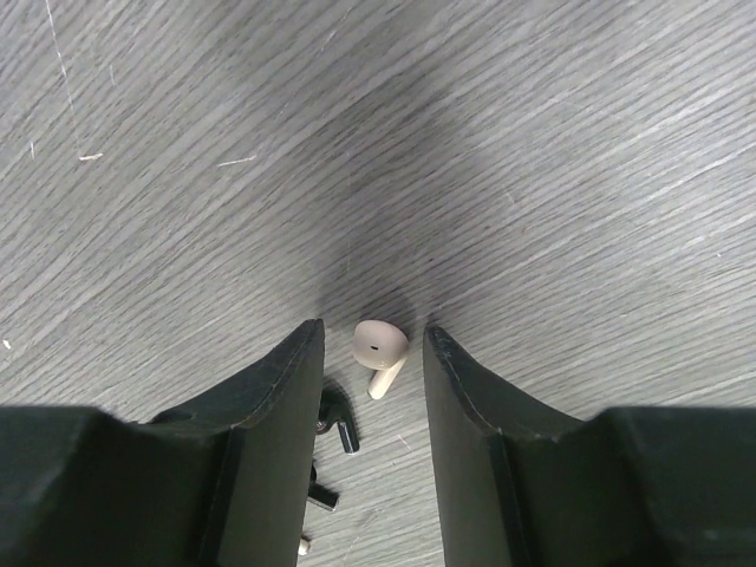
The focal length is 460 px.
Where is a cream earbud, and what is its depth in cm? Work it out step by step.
Pixel: (382, 345)
Edge pixels: (357, 359), (405, 359)
Span in pixels = 405 - 357 = 48 px
Actual span: about 1.6 cm
Depth = focal length * actual span / span in pixels = 460 * 1.6 / 48 = 15.3 cm
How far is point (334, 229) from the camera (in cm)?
13.9
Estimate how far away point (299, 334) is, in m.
0.132
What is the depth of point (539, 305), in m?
0.140
